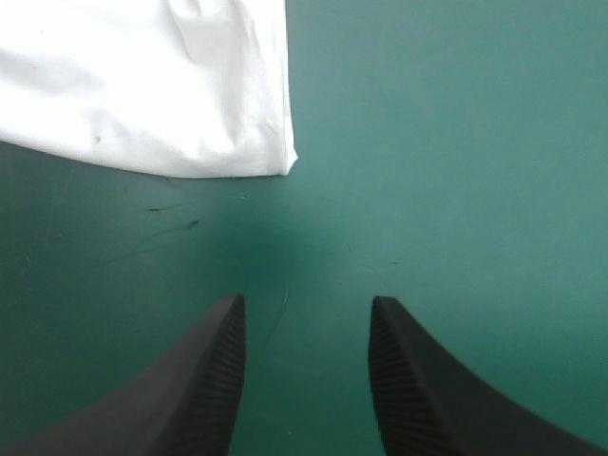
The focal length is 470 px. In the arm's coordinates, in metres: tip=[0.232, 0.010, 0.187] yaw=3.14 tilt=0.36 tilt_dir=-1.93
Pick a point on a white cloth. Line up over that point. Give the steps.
White cloth: pixel (165, 87)
Spot straight below the gripper: (276, 264)
Gap right in the image ≈ -0.052 m
Gap up in the image ≈ 0.082 m
Image right, in the arm's axes = (cos(yaw), sin(yaw)) = (cos(3.14), sin(3.14)) = (-1.000, 0.002)
Image up, in the arm's axes = (-sin(yaw), cos(yaw)) = (-0.002, -1.000)
Move = gap right × image right + gap up × image up = -0.052 × (-1.000, 0.002) + 0.082 × (-0.002, -1.000) = (0.052, -0.082) m
Target = tip + move = (0.232, 0.010) + (0.052, -0.082) = (0.284, -0.072) m
Length of the move = √(0.052² + (-0.082)²) = 0.097 m
Lined up before moving (within 0.02 m)? 0.097 ≥ 0.02, so no
